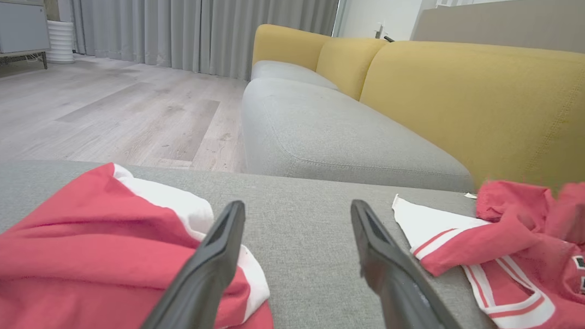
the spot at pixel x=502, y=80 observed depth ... 0.72 meters
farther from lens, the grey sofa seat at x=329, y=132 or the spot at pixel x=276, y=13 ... The spot at pixel x=276, y=13
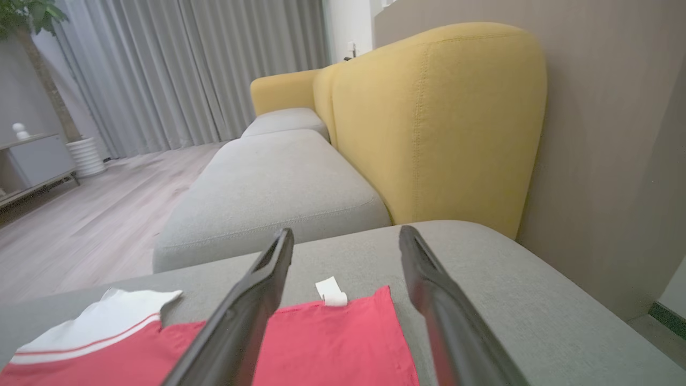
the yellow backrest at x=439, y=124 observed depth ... 0.50 meters
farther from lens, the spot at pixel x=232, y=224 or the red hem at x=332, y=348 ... The spot at pixel x=232, y=224
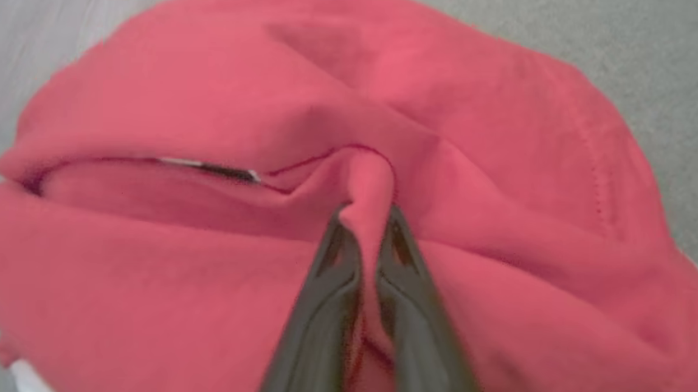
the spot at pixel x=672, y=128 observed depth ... 0.15 meters
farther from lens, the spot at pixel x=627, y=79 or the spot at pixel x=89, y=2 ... The spot at pixel x=89, y=2
